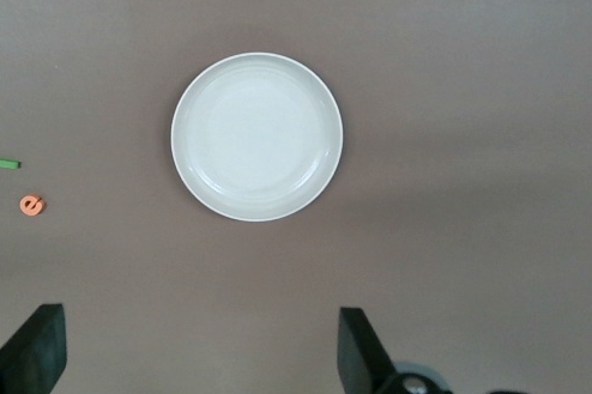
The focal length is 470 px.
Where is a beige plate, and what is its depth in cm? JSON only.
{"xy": [257, 137], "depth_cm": 55.4}
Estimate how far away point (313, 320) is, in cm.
60.9
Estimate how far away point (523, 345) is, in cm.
61.8
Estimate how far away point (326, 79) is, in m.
0.55
